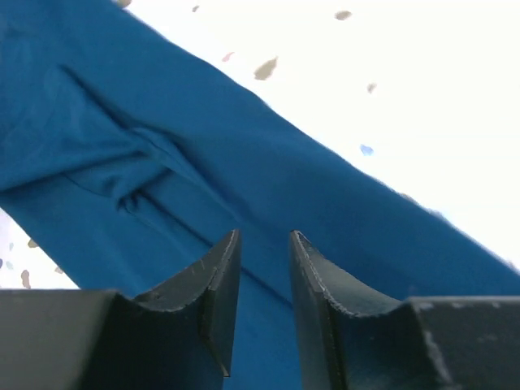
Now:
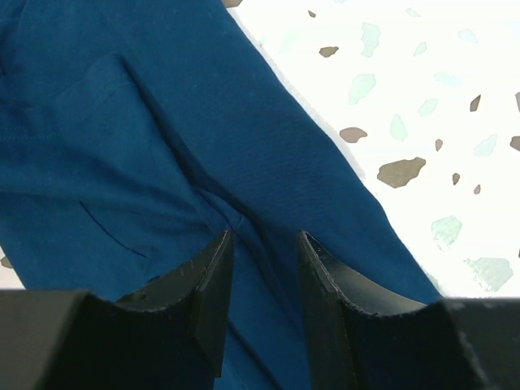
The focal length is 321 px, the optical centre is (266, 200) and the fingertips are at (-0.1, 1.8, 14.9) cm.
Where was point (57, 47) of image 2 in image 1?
[24, 74]
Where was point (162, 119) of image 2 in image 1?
[96, 93]
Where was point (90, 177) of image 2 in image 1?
[61, 152]
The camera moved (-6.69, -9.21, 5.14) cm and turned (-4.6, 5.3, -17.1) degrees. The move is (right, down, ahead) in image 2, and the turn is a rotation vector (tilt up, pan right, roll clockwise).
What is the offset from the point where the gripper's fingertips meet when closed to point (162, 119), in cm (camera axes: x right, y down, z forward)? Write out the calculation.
Same point in image 1: (96, 93)
Lens distortion: small
With the camera's turn undone = (96, 93) rotated by (4.6, -5.3, 17.1) degrees = (96, 3)
Shift in y = 3 − 119 = -116 px
Pixels from centre = 3 − 200 = -197 px
Depth = (focal length × move down − pixels from centre × move ahead) ÷ shift = (321 × (-9.21) − (-197) × 5.14) ÷ (-116) = (-2956.41 − (-1012.58)) ÷ (-116) = -1943.83 ÷ (-116) = 16.8 cm
Right of the camera = (x − centre x) × depth ÷ focal length = (162 − 266) × 16.8 ÷ 321 = -5.4 cm
Down from the camera = (y − centre y) × depth ÷ focal length = (119 − 200) × 16.8 ÷ 321 = -4.2 cm
From the fingertips = (right, down, depth) − fingertips = (-5.4, -4.2, 16.8) − (-0.1, 1.8, 14.9) = (-5.3, -6.0, 1.9) cm
Would closing now pinch that exact spot? no
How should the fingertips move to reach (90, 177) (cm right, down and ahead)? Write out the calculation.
Same point in image 1: (61, 152)
Lens distortion: small
With the camera's turn undone = (61, 152) rotated by (4.6, -5.3, 17.1) degrees = (41, 53)
Shift in y = 53 − 177 = -124 px
Pixels from centre = 53 − 200 = -147 px
Depth = (focal length × move down − pixels from centre × move ahead) ÷ shift = (321 × (-9.21) − (-147) × 5.14) ÷ (-124) = (-2956.41 − (-755.58)) ÷ (-124) = -2200.83 ÷ (-124) = 17.7 cm
Right of the camera = (x − centre x) × depth ÷ focal length = (90 − 266) × 17.7 ÷ 321 = -9.7 cm
Down from the camera = (y − centre y) × depth ÷ focal length = (177 − 200) × 17.7 ÷ 321 = -1.3 cm
From the fingertips = (right, down, depth) − fingertips = (-9.7, -1.3, 17.7) − (-0.1, 1.8, 14.9) = (-9.6, -3.1, 2.8) cm
Would closing now pinch that exact spot? no
